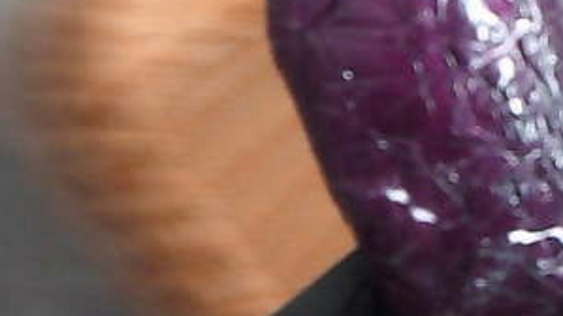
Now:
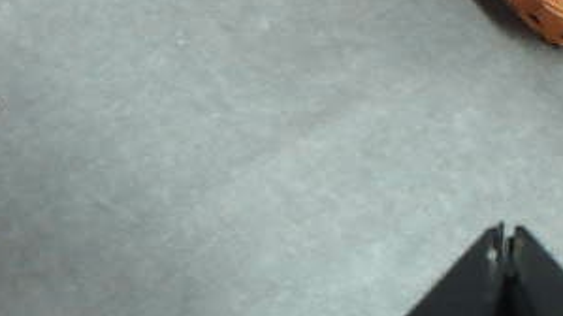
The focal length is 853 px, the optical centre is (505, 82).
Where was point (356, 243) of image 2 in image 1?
out of view
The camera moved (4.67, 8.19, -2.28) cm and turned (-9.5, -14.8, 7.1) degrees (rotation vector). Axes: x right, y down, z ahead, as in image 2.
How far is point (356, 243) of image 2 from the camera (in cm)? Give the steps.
Match in image 1: out of view, so can't triangulate
Depth ≈ 36.8 cm
